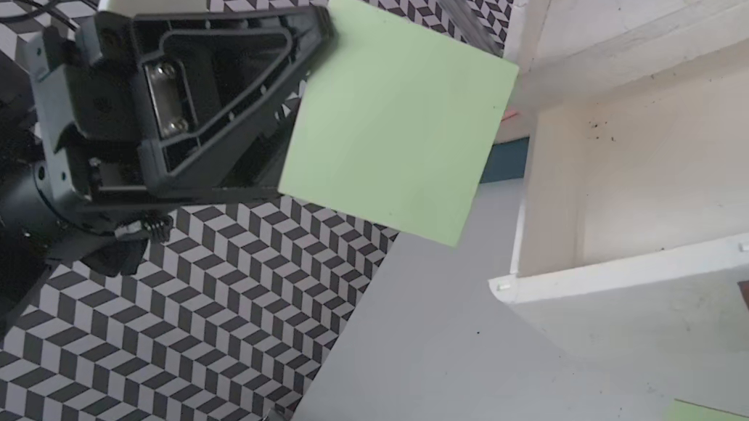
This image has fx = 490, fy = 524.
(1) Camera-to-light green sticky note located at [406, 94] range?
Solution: Its depth is about 18.9 cm.
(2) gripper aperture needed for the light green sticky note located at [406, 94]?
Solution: roughly 7.5 cm
